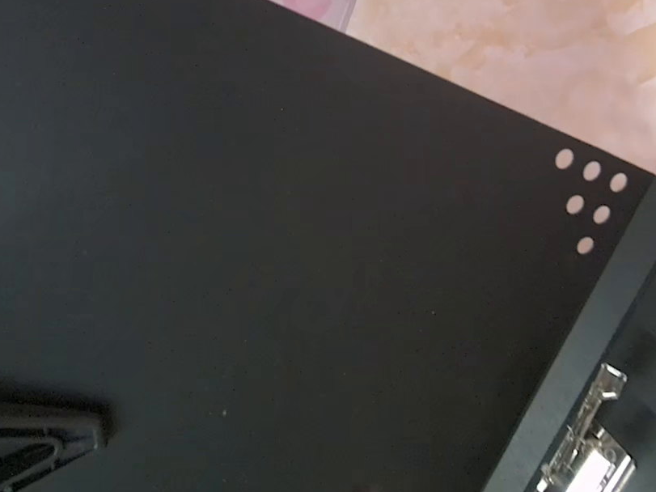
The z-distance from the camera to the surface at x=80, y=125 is 7in.
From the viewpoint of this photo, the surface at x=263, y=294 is 8in away.
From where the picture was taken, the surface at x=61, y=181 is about 8in away.
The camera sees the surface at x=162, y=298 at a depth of 8in.
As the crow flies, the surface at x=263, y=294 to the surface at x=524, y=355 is 5in.
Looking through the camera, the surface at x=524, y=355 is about 10in away.
